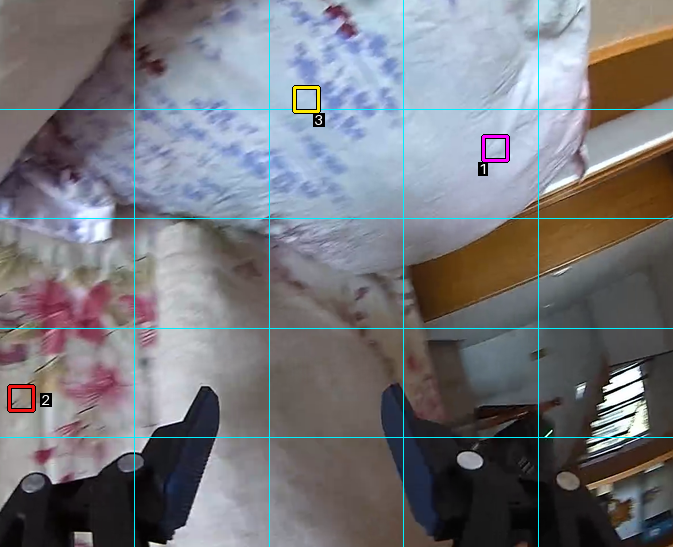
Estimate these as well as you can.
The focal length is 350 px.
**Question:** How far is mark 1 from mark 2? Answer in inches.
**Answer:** 10.6 inches.

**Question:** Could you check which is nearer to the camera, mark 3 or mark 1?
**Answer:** Mark 3.

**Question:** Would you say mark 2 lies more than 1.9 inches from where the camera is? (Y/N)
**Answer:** Y.

